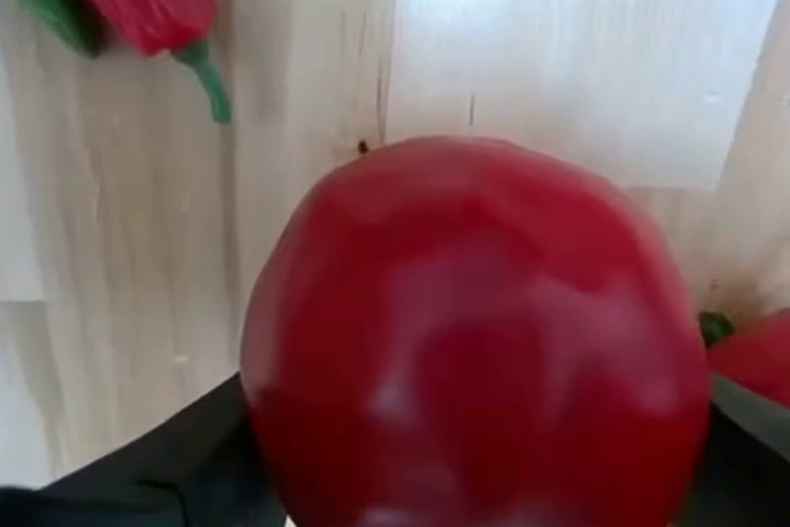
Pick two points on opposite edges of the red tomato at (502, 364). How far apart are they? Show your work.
Actual size ~ 6.1 cm
Edge pixels: (242, 364), (704, 364)
Apparent size = 704 - 242 = 462 px
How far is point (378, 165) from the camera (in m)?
0.081
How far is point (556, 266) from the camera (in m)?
0.068
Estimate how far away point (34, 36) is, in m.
0.090
